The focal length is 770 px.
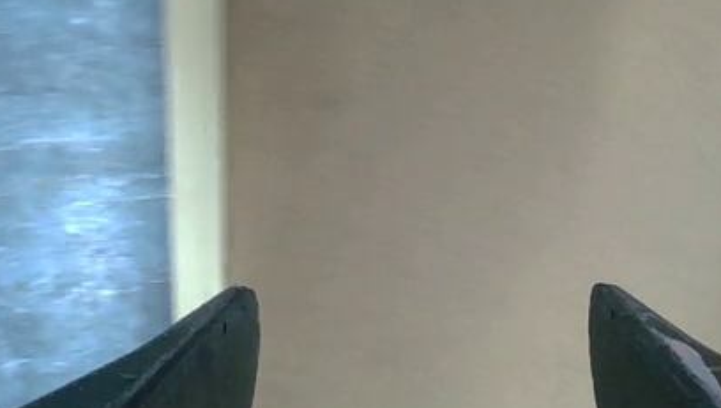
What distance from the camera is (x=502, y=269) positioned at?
27.7cm

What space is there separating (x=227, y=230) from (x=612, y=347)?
6.18 inches

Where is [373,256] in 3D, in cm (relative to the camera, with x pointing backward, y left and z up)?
(-26.6, -0.5, -1.8)

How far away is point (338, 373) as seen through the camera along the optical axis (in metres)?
0.277

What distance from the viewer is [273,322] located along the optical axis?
266 mm

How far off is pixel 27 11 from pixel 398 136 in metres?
0.115

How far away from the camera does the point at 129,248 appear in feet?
0.825

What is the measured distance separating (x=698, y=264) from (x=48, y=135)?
0.236m

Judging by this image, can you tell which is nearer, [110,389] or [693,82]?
[110,389]

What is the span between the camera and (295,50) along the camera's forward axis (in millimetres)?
240

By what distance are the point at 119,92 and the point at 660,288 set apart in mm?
208

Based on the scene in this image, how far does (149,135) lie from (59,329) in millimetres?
72

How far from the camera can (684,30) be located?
0.844 ft

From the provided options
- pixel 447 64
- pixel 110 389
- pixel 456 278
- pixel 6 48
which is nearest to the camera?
pixel 110 389

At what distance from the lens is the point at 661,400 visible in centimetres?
9.7

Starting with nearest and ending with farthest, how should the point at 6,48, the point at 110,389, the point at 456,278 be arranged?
1. the point at 110,389
2. the point at 6,48
3. the point at 456,278

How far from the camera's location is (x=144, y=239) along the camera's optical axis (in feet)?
0.824

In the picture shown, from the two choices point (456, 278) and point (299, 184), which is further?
point (456, 278)

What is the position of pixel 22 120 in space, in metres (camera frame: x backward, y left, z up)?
(-0.233, 0.098, 0.024)

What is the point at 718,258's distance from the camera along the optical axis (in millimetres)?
290

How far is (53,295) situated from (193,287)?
0.141 feet

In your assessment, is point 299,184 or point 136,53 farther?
point 299,184

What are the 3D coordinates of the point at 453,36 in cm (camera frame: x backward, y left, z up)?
(-24.6, -3.0, 5.4)
